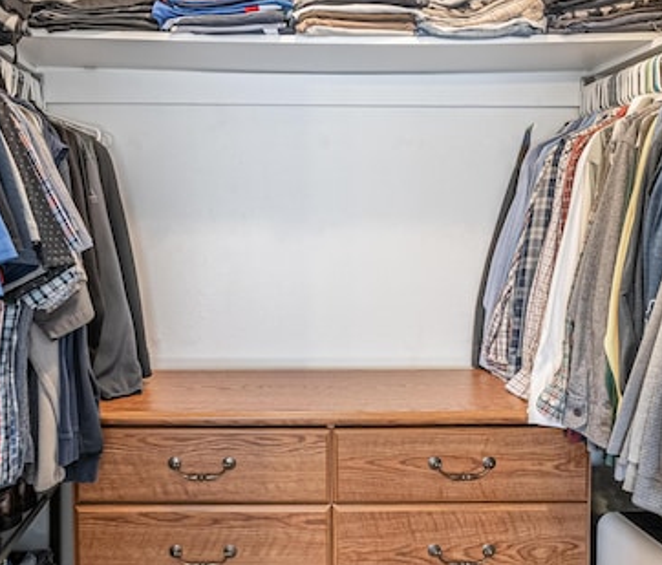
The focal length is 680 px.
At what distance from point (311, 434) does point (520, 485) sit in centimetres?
48

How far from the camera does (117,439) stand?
1.59 meters

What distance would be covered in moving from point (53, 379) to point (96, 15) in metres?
0.92

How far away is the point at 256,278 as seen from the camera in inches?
82.6

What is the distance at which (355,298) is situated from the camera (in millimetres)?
2102

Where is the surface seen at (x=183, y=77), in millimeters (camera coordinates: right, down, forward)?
(-436, -610, 2011)

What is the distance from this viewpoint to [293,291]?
210cm

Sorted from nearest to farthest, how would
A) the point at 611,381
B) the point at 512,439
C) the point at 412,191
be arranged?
1. the point at 611,381
2. the point at 512,439
3. the point at 412,191

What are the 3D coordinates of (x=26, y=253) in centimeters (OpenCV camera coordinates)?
(-47, -5, 109)

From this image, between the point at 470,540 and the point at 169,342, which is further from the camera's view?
the point at 169,342

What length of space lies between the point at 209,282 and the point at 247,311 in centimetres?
15

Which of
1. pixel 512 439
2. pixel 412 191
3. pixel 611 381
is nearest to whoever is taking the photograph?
pixel 611 381

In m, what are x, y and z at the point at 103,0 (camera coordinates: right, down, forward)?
(-0.59, -0.73, 1.76)

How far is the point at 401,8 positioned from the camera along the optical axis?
1678 mm

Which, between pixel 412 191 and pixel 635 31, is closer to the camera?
pixel 635 31

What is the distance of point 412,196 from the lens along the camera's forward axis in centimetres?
207

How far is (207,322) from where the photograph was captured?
6.90ft

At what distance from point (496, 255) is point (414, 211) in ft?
0.95

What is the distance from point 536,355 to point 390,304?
0.64 m

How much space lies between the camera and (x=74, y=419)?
1.47 meters

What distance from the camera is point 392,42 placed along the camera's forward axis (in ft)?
5.54

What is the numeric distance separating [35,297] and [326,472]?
2.45 feet

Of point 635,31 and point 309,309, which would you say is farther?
point 309,309
